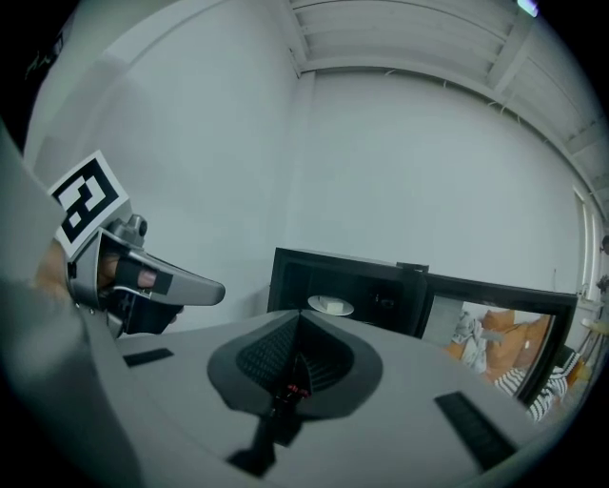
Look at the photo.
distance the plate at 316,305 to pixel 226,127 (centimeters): 83.6
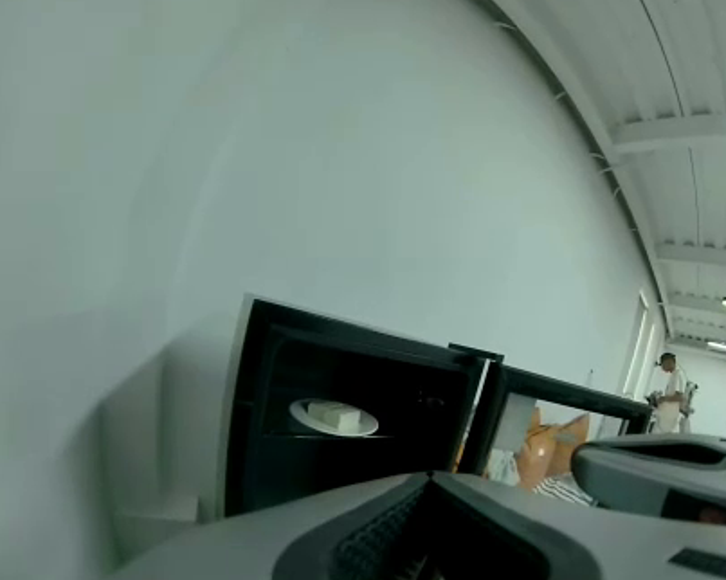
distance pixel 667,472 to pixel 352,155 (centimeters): 90.5
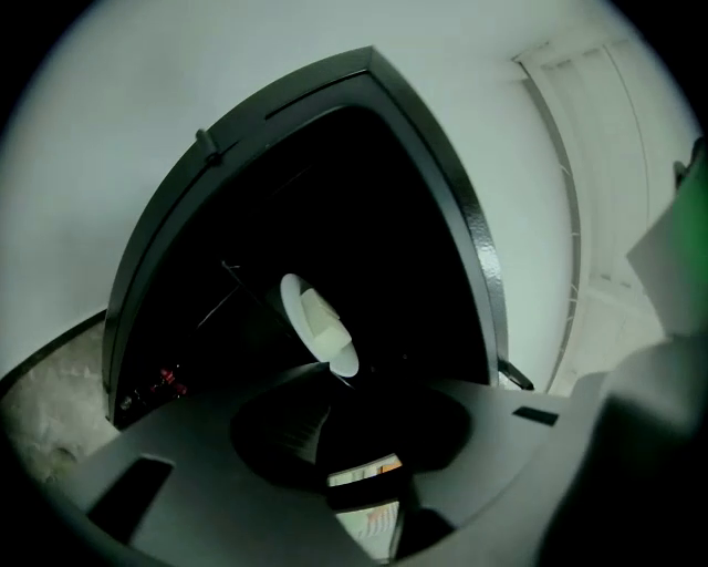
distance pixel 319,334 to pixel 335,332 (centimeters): 2.1
